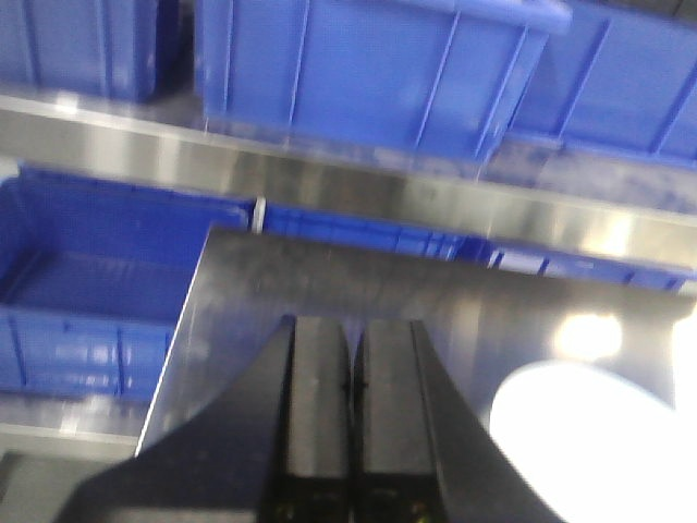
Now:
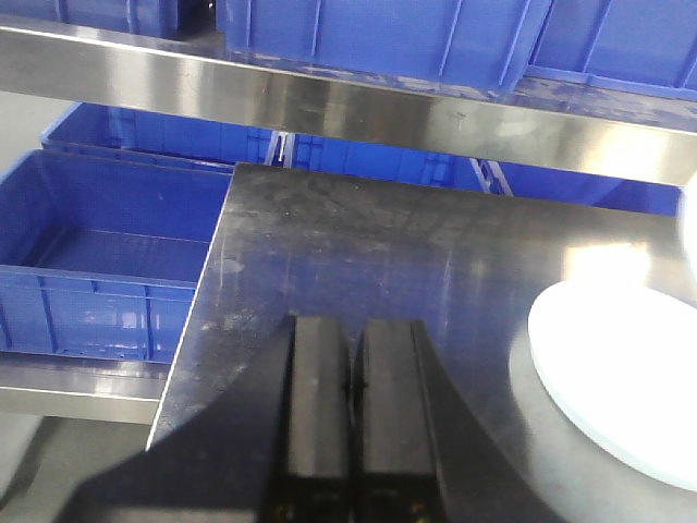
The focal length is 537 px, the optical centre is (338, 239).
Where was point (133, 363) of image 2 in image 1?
[103, 399]
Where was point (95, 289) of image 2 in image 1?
[66, 327]
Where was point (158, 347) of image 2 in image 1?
[129, 383]
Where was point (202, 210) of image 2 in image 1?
[180, 238]
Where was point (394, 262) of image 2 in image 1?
hidden
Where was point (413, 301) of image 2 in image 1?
hidden
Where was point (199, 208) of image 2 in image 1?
[178, 236]
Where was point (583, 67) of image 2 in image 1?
[559, 131]
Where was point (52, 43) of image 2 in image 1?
[25, 109]
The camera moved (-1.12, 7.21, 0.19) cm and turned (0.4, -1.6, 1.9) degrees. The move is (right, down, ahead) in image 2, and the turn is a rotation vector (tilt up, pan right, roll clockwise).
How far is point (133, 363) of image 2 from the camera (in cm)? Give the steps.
Same point in image 1: (103, 399)
Lens distortion: small
Without the rotation = (103, 399) rotated by (-0.4, 1.6, -1.9) degrees = (126, 409)
Parallax in y = 409 - 363 = 46 px
Pixels from centre = 409 - 239 = 170 px
Depth = (focal length · move down - pixels from centre · move ahead) / parallax = (537 · 7.21 - 170 · 0.19) / 46 = (3871.77 - 32.3) / 46 = 3839.47 / 46 = 83.5 cm
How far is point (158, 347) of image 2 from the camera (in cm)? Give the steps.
Same point in image 1: (129, 383)
Lens distortion: small
Without the rotation = (129, 383) rotated by (-0.4, 1.6, -1.9) degrees = (151, 392)
Parallax in y = 392 - 347 = 45 px
Pixels from centre = 392 - 239 = 153 px
Depth = (focal length · move down - pixels from centre · move ahead) / parallax = (537 · 7.21 - 153 · 0.19) / 45 = (3871.77 - 29.07) / 45 = 3842.7 / 45 = 85.4 cm
